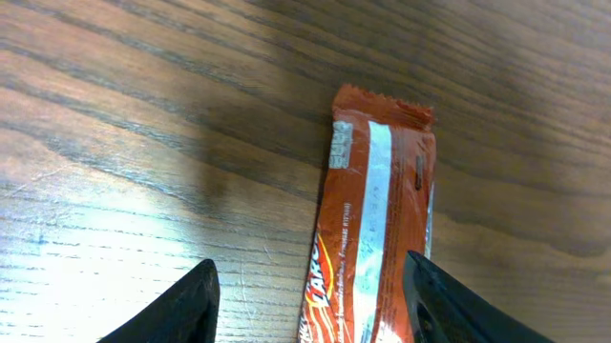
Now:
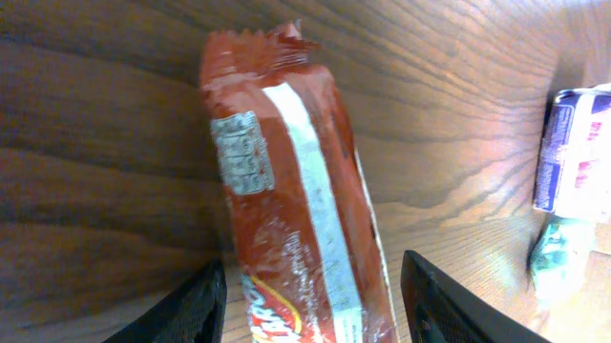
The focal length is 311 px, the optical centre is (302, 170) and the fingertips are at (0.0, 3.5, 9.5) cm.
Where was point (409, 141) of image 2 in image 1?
[557, 192]
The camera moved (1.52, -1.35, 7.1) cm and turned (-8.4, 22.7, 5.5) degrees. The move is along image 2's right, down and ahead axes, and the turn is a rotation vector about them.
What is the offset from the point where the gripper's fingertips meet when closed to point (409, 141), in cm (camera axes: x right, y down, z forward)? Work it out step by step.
Same point in image 1: (557, 192)
Lens distortion: small, but the parallax is too slight for a reliable depth
Estimated depth ≈ 15.6 cm
Right of the camera = (x - centre x) × depth / focal length = (409 - 302) × 15.6 / 311 = 5.4 cm
Down from the camera = (y - centre y) × depth / focal length = (141 - 170) × 15.6 / 311 = -1.5 cm
Offset = (right, down, depth) - fingertips = (5.4, -1.5, 15.6) - (0.0, 3.5, 9.5) = (5.4, -5.0, 6.1) cm
If I closed now, would that point be between the fingertips? no
